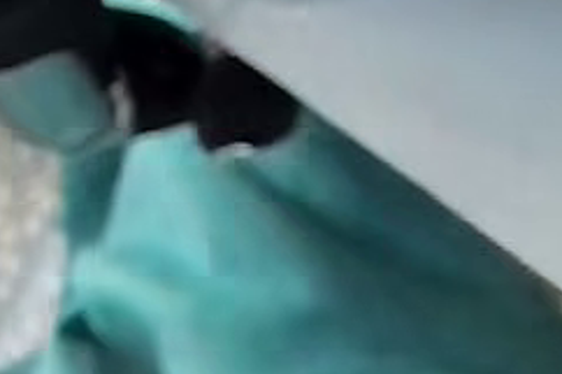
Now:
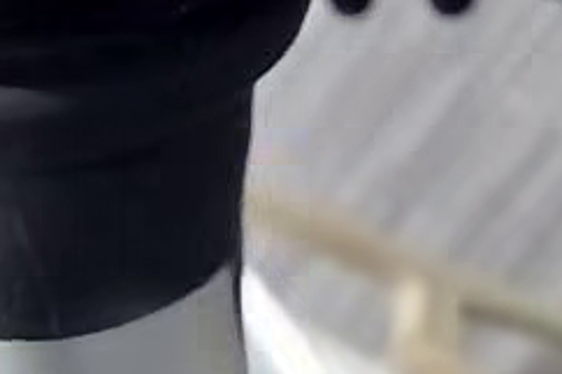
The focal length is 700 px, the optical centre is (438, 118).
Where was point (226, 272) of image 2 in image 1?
on the gripper
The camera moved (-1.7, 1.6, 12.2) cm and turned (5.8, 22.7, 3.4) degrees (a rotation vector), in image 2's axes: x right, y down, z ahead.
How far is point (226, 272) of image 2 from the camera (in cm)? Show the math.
Match in image 1: it moves with the camera, so can't triangulate
Depth ≈ 7.2 cm
